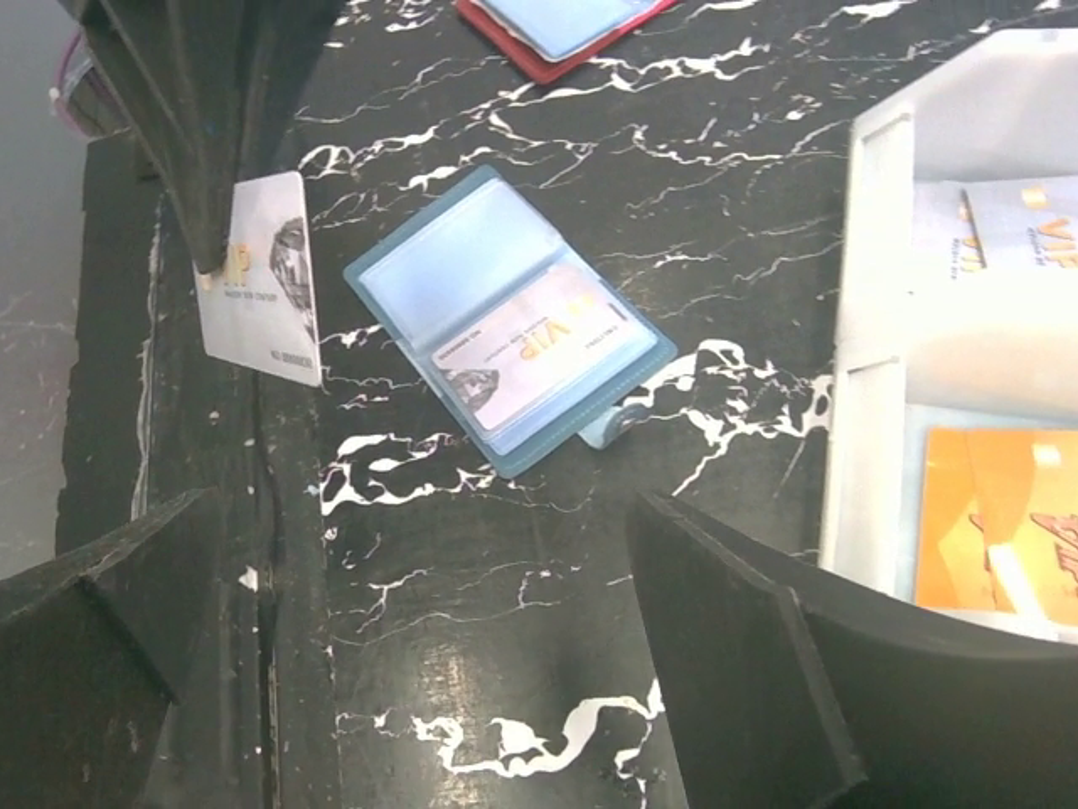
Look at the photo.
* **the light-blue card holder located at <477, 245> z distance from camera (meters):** 0.393
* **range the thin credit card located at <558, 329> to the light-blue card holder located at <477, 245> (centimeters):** 7.0
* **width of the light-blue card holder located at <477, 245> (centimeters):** 10.1
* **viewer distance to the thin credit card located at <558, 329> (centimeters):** 36.1
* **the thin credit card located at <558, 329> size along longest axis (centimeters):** 9.0
